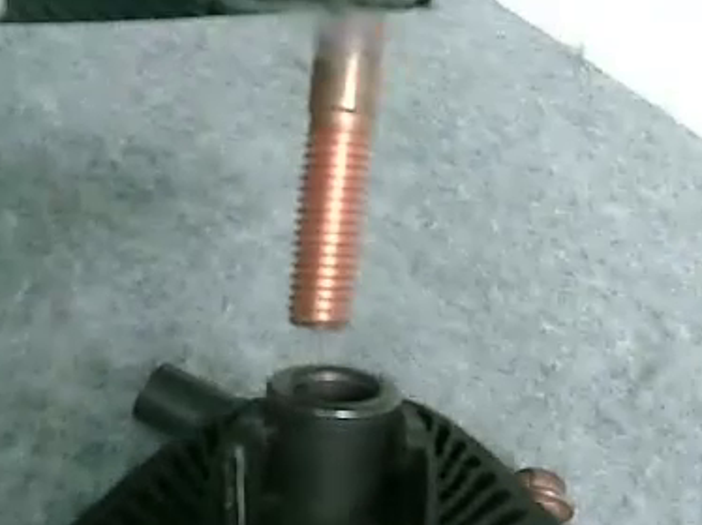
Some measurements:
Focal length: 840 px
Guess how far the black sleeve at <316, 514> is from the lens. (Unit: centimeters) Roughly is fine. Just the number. 12
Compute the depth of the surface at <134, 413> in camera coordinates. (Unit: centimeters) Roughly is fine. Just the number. 23
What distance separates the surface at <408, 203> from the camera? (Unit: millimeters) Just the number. 337
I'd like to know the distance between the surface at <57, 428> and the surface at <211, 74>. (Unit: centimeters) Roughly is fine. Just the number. 19
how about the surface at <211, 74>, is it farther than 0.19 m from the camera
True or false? true
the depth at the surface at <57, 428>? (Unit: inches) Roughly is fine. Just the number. 9
